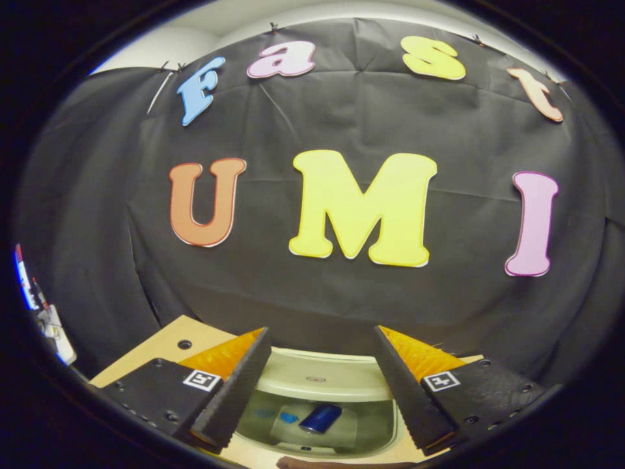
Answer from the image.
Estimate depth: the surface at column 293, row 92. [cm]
45.4 centimeters
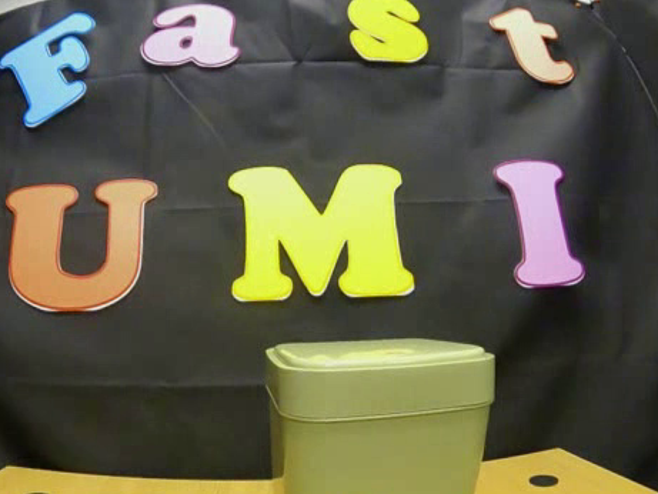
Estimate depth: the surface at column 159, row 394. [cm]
72.1 centimeters
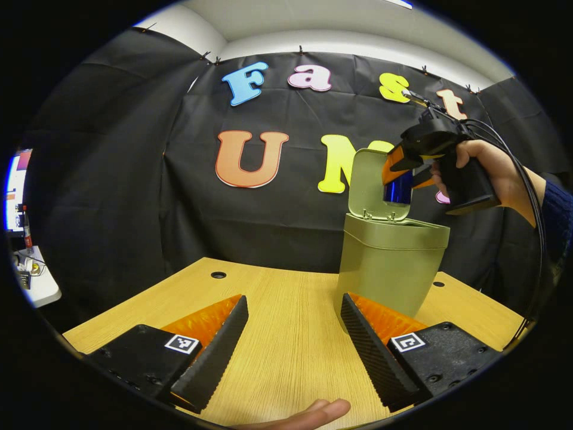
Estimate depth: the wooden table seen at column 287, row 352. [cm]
25.4 centimeters
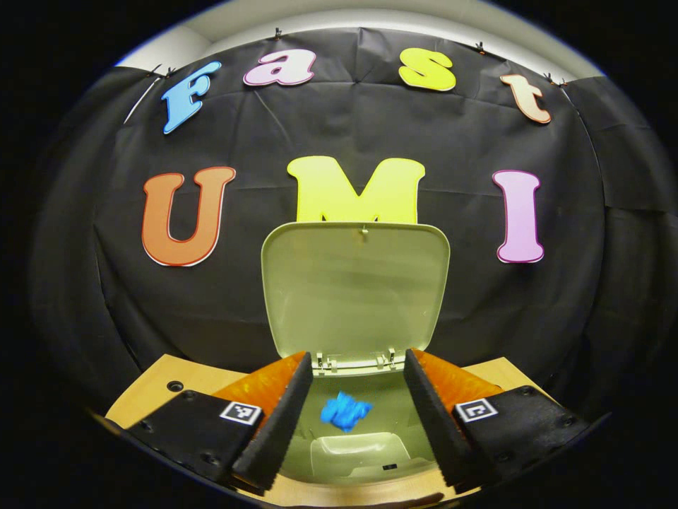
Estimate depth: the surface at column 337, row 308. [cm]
21.3 centimeters
